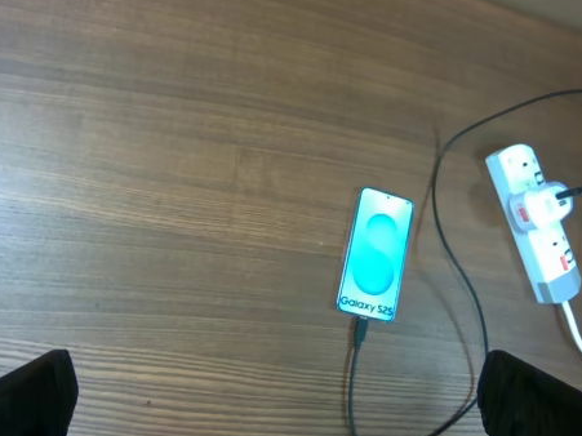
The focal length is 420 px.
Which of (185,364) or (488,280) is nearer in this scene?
(185,364)

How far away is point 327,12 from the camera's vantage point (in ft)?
1.699

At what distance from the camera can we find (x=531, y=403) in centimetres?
7.7

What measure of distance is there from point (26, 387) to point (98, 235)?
36.1 centimetres

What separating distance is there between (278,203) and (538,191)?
312 mm

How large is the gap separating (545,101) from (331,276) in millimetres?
413

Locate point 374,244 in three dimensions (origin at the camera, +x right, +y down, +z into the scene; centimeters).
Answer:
(9.6, 3.1, 48.4)

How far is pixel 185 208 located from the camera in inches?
17.13

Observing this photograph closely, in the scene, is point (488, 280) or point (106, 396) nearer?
point (106, 396)

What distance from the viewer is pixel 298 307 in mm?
455

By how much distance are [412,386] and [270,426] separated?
171 millimetres

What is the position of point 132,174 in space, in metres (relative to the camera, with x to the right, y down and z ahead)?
(-0.162, -0.044, 0.425)

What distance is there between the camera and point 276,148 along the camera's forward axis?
474 millimetres

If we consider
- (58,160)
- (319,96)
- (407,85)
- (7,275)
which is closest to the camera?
(7,275)

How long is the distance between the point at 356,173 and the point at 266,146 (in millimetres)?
112

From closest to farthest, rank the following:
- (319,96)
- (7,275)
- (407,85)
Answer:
(7,275) < (319,96) < (407,85)

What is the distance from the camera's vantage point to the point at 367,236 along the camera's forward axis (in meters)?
0.483

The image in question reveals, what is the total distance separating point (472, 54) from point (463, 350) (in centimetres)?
39.0

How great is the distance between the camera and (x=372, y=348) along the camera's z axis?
0.473 metres

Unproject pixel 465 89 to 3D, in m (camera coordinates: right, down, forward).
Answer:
(0.232, -0.171, 0.562)

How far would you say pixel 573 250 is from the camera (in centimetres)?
57.6

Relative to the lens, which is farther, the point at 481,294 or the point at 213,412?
the point at 481,294

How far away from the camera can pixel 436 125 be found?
1.773ft
